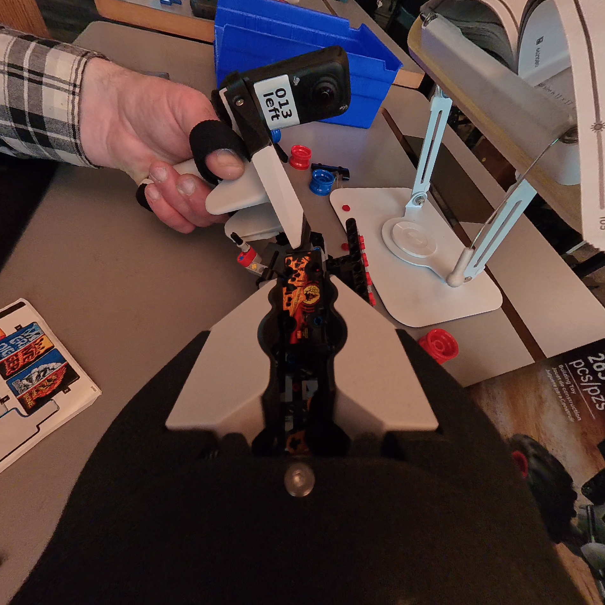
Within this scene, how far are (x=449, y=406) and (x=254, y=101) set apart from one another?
22.1 cm

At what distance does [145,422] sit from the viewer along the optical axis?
0.06 m

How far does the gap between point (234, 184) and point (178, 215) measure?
0.07 m

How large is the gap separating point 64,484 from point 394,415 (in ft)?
0.67

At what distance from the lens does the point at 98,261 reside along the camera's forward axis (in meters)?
0.23

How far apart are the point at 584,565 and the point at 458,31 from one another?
0.35 meters

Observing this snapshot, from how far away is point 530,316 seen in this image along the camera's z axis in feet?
1.02

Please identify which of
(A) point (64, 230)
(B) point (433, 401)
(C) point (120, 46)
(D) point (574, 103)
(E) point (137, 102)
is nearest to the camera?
(B) point (433, 401)

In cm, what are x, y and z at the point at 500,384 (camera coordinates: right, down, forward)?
(14.5, 6.0, 18.7)

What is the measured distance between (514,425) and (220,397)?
0.669 feet

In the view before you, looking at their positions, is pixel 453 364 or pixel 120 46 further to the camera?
pixel 120 46

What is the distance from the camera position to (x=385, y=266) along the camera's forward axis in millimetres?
303

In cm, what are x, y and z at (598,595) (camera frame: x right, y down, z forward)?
(14.3, 14.2, 12.3)

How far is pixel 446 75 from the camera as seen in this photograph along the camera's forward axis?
218 mm

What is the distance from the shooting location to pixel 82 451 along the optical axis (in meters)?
0.16

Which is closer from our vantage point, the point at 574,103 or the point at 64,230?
the point at 574,103

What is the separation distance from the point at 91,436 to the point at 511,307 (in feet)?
1.41

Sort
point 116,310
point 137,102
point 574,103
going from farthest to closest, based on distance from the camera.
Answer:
point 116,310, point 137,102, point 574,103

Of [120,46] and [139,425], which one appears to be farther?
[120,46]

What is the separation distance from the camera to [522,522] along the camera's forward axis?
0.155ft

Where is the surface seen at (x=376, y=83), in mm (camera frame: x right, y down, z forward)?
(126, -368, 431)

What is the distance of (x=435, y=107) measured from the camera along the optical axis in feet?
0.87

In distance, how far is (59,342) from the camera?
19.1 centimetres
